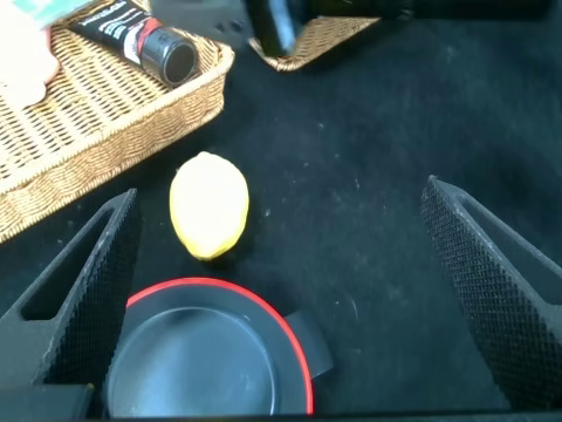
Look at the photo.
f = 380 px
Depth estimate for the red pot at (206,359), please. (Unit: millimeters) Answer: approximately 289 mm
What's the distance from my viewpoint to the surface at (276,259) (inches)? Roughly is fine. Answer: approximately 13 in
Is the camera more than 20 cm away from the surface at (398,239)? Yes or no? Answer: yes
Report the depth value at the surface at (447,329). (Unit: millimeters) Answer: approximately 349 mm
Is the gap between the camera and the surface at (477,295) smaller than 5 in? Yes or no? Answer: yes
